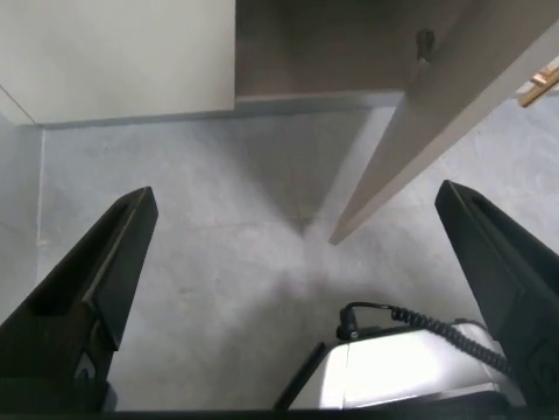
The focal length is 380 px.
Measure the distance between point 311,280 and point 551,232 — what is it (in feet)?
1.962

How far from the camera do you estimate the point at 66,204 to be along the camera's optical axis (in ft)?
2.534

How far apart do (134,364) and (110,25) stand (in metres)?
0.570

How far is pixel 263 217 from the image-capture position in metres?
0.824

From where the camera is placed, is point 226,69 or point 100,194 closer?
point 226,69

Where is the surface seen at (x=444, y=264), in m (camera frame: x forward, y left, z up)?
(0.840, -0.358, -0.118)

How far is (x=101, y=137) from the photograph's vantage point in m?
0.824

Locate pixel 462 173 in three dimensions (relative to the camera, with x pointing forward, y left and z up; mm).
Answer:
(918, -434, 87)

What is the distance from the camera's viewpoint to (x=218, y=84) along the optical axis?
68.9 centimetres

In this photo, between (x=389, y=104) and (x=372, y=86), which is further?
(x=389, y=104)

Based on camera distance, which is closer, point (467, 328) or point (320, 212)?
point (467, 328)

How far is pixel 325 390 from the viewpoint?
0.531 meters

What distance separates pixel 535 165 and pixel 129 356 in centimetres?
101.8

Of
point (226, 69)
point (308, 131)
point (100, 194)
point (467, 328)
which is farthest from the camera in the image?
point (308, 131)

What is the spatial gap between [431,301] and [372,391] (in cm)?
34.2

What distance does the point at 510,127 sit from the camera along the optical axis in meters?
0.969

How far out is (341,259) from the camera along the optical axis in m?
0.813

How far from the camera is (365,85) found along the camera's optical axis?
0.797 meters

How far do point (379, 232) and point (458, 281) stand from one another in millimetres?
198

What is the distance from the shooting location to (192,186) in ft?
2.701

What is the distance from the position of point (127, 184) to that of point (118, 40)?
12.84 inches

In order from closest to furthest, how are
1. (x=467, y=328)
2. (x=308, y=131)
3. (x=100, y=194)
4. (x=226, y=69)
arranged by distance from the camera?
(x=467, y=328)
(x=226, y=69)
(x=100, y=194)
(x=308, y=131)

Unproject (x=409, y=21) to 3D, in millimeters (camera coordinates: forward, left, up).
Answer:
(793, -266, 386)
